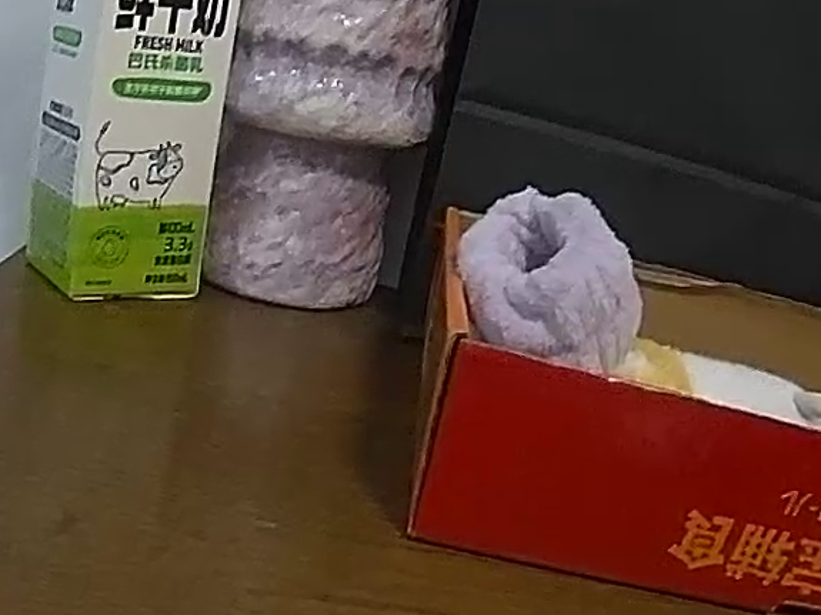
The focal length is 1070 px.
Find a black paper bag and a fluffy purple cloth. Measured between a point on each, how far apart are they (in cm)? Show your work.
Black paper bag: pixel (707, 13), depth ≈ 48.8 cm
Fluffy purple cloth: pixel (548, 270), depth ≈ 34.8 cm
Offset in the image plane ≈ 20.1 cm
Depth offset = 48.8 − 34.8 = 14.0 cm
Straight-line distance = √(offset in the image plane² + depth offset²) = √(20.1² + 14.0²) = 24.5 cm
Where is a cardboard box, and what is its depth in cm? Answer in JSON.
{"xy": [540, 464], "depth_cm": 33.2}
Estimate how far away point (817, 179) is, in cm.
51.2
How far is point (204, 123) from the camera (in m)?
0.499
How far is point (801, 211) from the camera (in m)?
0.519
